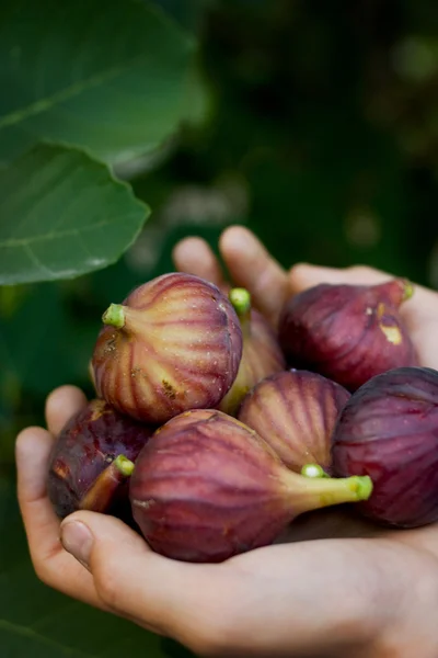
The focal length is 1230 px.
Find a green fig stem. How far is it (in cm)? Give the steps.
Location: (324, 490)
Edge pixels: (287, 492), (371, 488)
Apparent span = √((371 − 287)² + (492 − 488)²) = 84 px
Physical span ≈ 2.5 cm
Distance from the camera = focal length × physical span / apparent span = 1230 × 2.5 / 84 = 36.6 cm
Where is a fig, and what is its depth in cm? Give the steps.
Location: (221, 488)
Edge pixels: (129, 486), (368, 495)
Apparent span = √((368 − 129)² + (495 − 486)²) = 239 px
Physical span ≈ 6.9 cm
Distance from the camera = focal length × physical span / apparent span = 1230 × 6.9 / 239 = 35.5 cm
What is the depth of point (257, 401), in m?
0.411
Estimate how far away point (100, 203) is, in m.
0.399
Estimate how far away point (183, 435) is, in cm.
36.2
